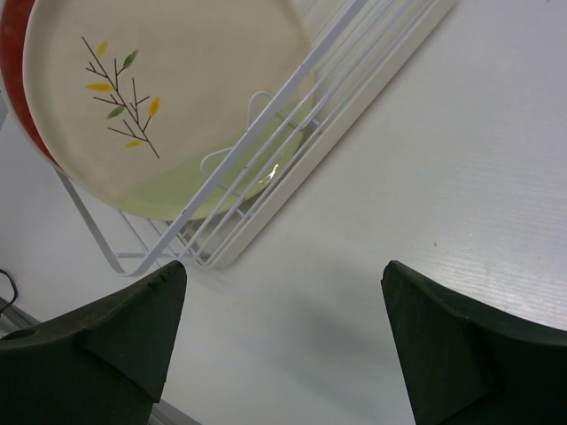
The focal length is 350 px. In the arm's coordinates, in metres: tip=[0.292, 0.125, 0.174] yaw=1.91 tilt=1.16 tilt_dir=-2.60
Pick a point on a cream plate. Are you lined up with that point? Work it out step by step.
Cream plate: pixel (140, 88)
Going straight down, the gripper lands at: (369, 292)
Gap right in the picture ≈ -0.117 m
Gap up in the picture ≈ 0.136 m
Picture right, in the arm's axes = (cos(yaw), sin(yaw)) = (cos(1.91), sin(1.91)) = (-0.333, 0.943)
Picture up, in the arm's axes = (-sin(yaw), cos(yaw)) = (-0.943, -0.333)
Move = gap right × picture right + gap up × picture up = -0.117 × (-0.333, 0.943) + 0.136 × (-0.943, -0.333) = (-0.089, -0.156) m
New position = tip + move = (0.292, 0.125) + (-0.089, -0.156) = (0.203, -0.031) m
Distance to move = √((-0.089)² + (-0.156)²) = 0.180 m
Lined up (within 0.02 m)? 0.180 ≥ 0.02, so no
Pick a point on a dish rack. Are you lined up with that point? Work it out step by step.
Dish rack: pixel (363, 39)
Going straight down, the gripper lands at: (369, 292)
Gap right in the picture ≈ 0.017 m
Gap up in the picture ≈ 0.246 m
Picture right, in the arm's axes = (cos(yaw), sin(yaw)) = (cos(1.91), sin(1.91)) = (-0.333, 0.943)
Picture up, in the arm's axes = (-sin(yaw), cos(yaw)) = (-0.943, -0.333)
Move = gap right × picture right + gap up × picture up = 0.017 × (-0.333, 0.943) + 0.246 × (-0.943, -0.333) = (-0.238, -0.066) m
New position = tip + move = (0.292, 0.125) + (-0.238, -0.066) = (0.054, 0.059) m
Distance to move = √((-0.238)² + (-0.066)²) = 0.247 m
Lined up (within 0.02 m)? 0.247 ≥ 0.02, so no
